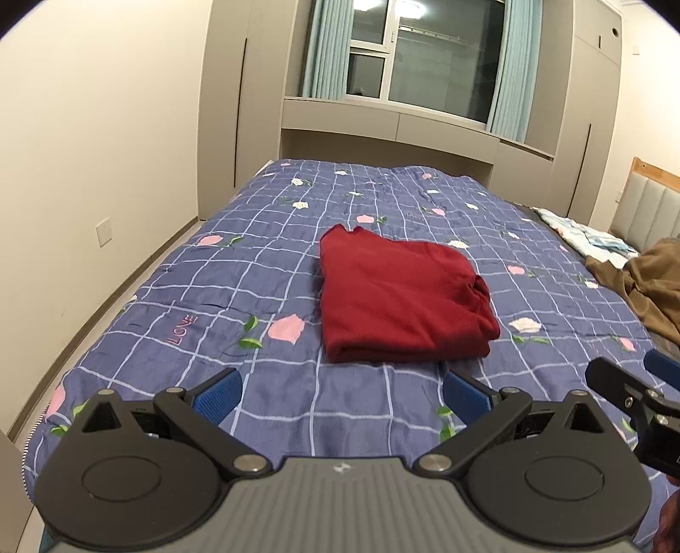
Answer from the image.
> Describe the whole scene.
A gripper faces a large surface covered with blue, white-lined fabric printed with petals and leaves, and a folded dark red cloth lies on it. Behind are pale built-in cabinets and a window with light blue curtains. On the right are a padded headboard and some brown fabric.
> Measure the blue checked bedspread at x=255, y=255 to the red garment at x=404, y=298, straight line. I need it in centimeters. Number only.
25
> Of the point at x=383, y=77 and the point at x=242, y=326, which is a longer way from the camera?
point at x=383, y=77
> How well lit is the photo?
Brightly and fairly evenly lit.
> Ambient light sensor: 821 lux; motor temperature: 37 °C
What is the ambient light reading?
821 lux
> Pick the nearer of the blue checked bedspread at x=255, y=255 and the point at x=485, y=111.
blue checked bedspread at x=255, y=255
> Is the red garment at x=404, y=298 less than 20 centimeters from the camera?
nope
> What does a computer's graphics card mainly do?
It renders images for display.
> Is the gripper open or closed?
It is open.
